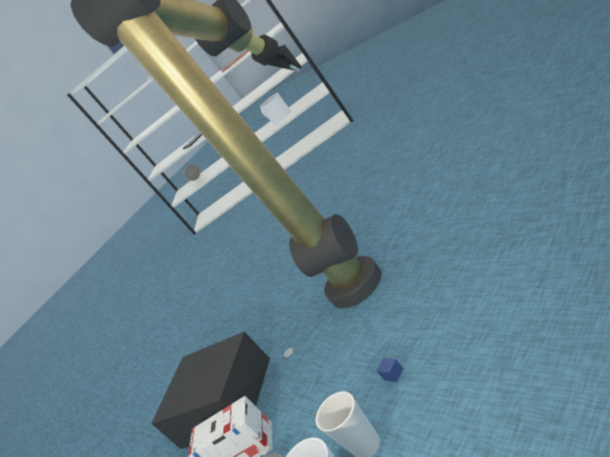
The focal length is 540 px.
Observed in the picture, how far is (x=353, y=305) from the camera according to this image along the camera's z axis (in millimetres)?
1146

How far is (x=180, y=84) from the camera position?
0.932m

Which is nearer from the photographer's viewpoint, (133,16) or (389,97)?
(133,16)

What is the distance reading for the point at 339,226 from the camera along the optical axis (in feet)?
3.703

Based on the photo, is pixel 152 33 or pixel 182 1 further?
pixel 182 1

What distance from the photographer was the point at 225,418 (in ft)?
3.188

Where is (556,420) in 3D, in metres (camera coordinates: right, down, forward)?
(0.314, 0.240, 0.689)

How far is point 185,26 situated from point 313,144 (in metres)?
1.168

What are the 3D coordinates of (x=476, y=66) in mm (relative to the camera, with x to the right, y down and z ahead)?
(555, -528, 1779)

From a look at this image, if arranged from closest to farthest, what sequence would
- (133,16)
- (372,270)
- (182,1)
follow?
(133,16) < (182,1) < (372,270)

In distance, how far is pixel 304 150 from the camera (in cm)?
220.5

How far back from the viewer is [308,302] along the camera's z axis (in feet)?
4.199

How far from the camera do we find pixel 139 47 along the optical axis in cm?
89.9

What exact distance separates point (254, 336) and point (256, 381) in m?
0.199

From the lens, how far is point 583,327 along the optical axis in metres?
0.771

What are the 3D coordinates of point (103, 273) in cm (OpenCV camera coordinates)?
(-105.4, 23.7, 278.2)

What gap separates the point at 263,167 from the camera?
1.022 meters

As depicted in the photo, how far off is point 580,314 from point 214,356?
70.5 centimetres

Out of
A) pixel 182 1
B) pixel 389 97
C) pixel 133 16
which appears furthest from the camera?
pixel 389 97

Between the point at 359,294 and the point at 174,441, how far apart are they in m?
0.494

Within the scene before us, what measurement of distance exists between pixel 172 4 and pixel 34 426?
4.771 feet

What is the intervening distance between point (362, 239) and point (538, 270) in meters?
0.510
